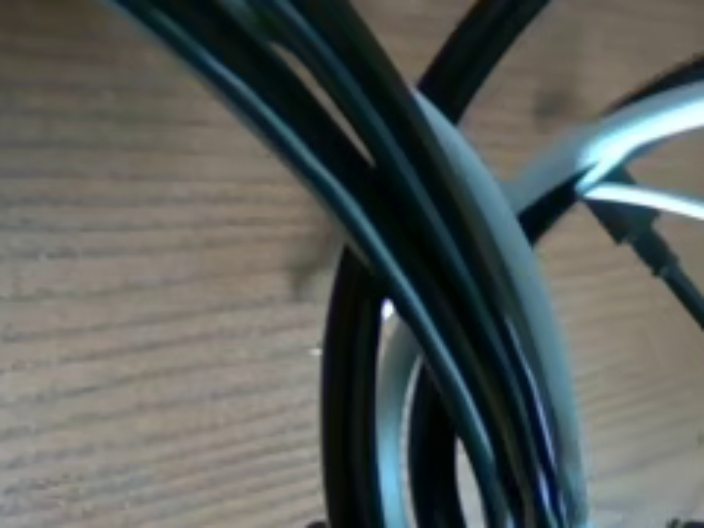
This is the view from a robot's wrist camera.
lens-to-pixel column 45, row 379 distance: 14.3 cm
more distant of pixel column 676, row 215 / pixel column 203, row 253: Pixel column 676, row 215
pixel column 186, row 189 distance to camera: 14.7 cm
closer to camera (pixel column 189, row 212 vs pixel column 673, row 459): Pixel column 189, row 212
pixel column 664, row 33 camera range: 22.1 cm
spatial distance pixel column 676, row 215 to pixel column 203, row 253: 15.7 cm
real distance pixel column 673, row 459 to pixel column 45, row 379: 24.5 cm
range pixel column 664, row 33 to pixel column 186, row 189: 13.2 cm
